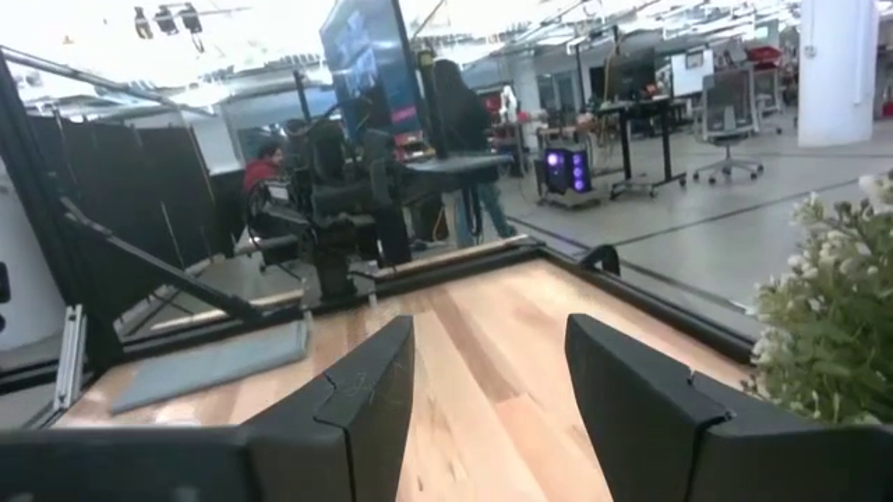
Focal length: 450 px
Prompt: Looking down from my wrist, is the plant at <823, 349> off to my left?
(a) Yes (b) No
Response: b

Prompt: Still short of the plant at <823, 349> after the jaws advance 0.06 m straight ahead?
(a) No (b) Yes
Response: a

